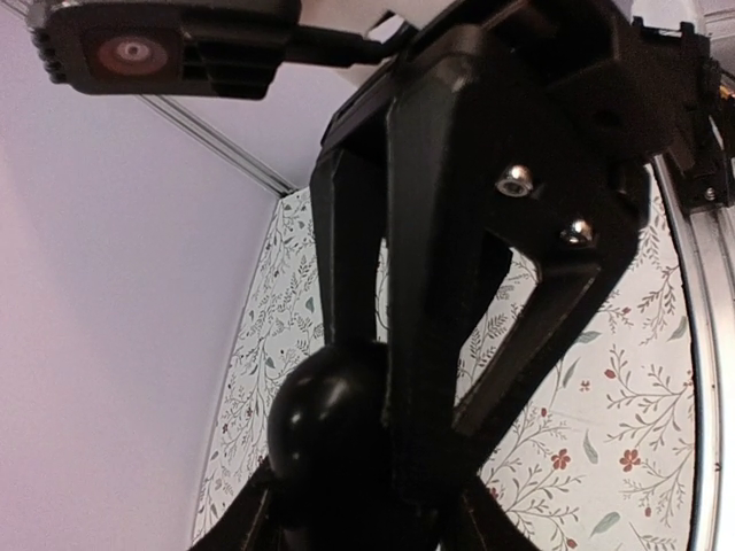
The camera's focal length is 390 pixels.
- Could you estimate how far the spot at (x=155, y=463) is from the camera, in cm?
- About 56.5 cm.
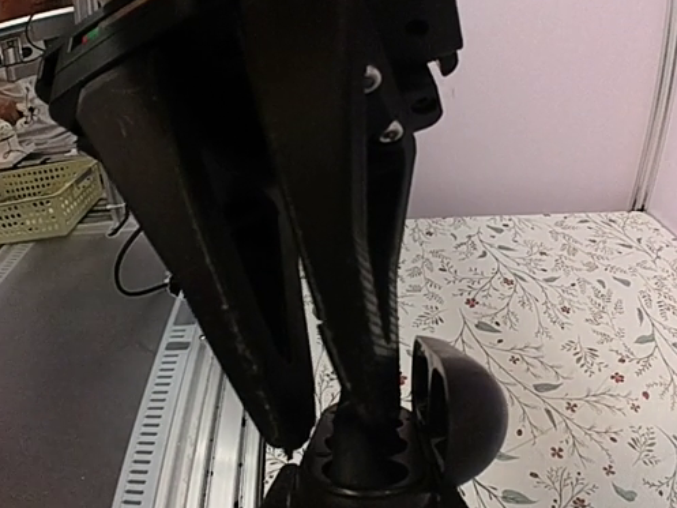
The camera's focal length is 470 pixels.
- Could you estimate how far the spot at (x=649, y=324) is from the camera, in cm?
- About 50.9 cm.
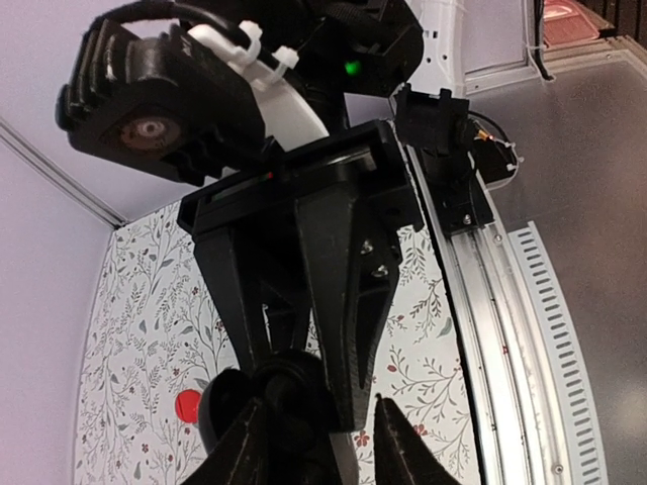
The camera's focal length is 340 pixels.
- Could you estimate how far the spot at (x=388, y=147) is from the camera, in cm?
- About 12.2 cm.
